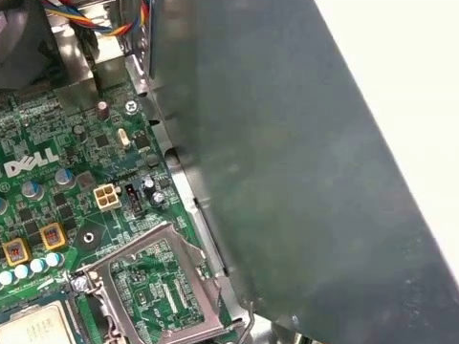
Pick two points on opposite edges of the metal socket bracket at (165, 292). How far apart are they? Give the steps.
Actual span ≈ 4.5 cm
Edges: (114, 321), (199, 274)
Span in the image = √((199 − 114)² + (321 − 274)²) = 97 px
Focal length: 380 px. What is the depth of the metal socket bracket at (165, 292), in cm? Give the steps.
Depth = focal length × actual span / span in the image = 380 × 4.5 / 97 = 17.6 cm
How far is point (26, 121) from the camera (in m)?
0.193
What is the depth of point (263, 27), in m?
0.075
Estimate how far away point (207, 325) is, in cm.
17.4
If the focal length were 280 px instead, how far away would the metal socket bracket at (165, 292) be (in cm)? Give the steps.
Depth = focal length × actual span / span in the image = 280 × 4.5 / 97 = 13.0 cm
